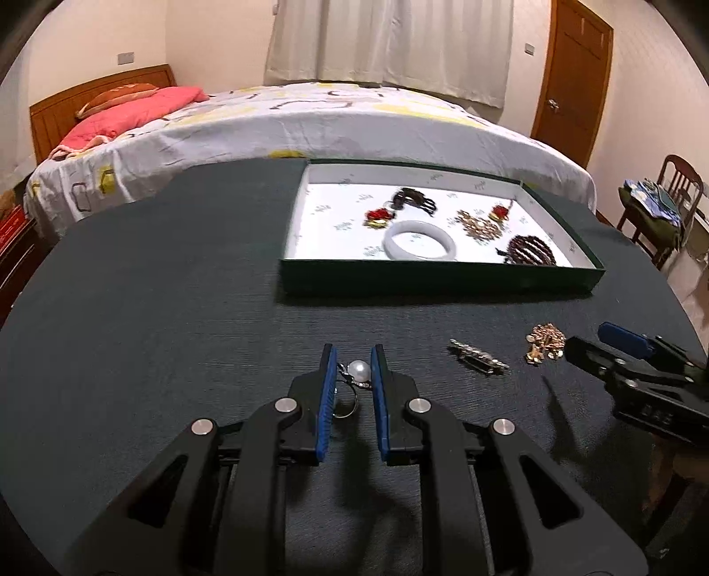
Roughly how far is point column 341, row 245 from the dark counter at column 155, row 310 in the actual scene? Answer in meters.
It's about 0.175 m.
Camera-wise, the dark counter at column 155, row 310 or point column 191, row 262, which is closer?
The dark counter at column 155, row 310 is closer to the camera.
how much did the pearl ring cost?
i can't tell its price from the photo.
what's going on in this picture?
a gripper with blue-lined jaws is around a pearl ring over a dark surface, with a jewelry tray, some loose jewelry and a second gripper nearby, and a bed, a chair and a door in the background.
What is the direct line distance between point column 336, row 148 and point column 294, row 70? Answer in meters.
Close to 1.486 m.
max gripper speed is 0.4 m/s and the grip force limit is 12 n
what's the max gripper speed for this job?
0.4 m/s
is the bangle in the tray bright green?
no, the bangle in the tray is white.
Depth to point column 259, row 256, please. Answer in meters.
I'd estimate 0.232 m.
